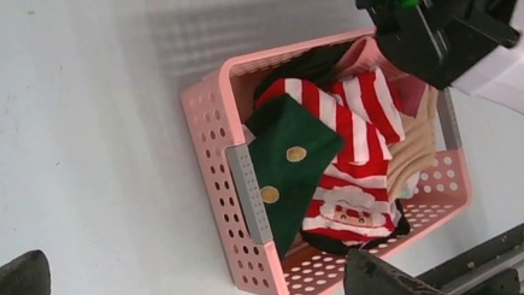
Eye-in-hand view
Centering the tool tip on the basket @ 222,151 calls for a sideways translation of 0.02 meters to the right.
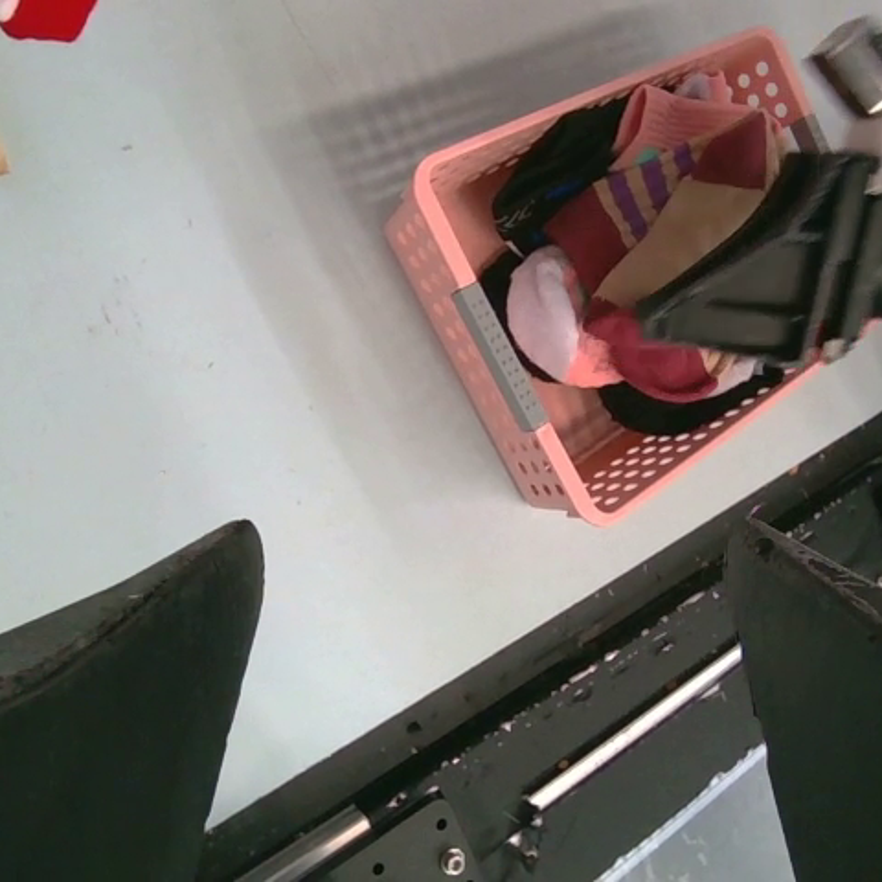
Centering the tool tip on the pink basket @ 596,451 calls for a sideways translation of 0.06 meters to the right.
